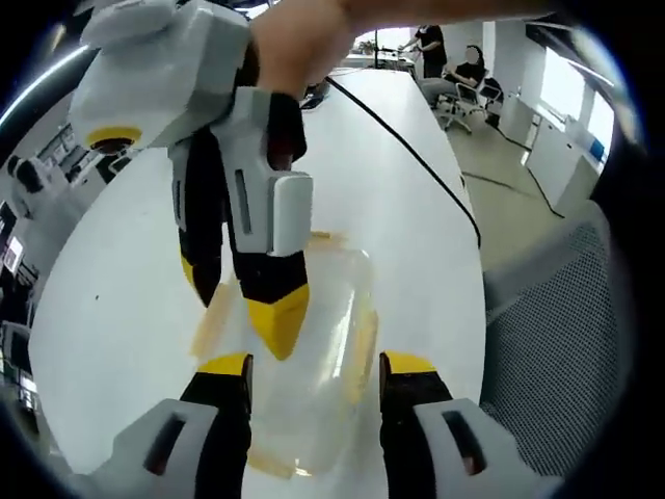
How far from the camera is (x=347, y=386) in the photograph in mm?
173

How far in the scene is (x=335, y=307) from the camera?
8.65 inches

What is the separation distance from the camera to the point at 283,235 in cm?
8.9

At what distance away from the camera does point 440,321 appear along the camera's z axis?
0.649 feet

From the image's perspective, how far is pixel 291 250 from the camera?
95 mm

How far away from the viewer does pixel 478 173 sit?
161.1 cm

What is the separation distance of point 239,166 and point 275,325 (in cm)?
7.9

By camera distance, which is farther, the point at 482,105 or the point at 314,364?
the point at 482,105

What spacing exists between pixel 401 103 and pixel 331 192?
0.54m

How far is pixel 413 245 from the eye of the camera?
0.836ft

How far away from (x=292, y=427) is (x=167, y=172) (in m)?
0.62

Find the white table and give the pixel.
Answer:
(125, 281)

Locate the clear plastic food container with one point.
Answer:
(312,353)

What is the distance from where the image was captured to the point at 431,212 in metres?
0.28

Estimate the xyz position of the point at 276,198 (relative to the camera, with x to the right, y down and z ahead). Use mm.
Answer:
(-18, -20, 81)

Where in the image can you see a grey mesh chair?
(551,343)

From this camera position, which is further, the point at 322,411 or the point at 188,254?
the point at 322,411

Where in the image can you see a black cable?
(416, 156)

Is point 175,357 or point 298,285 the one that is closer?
point 298,285

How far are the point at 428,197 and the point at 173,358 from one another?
41.2 centimetres

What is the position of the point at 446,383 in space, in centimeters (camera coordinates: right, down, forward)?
(11.7, 12.7, 16.0)
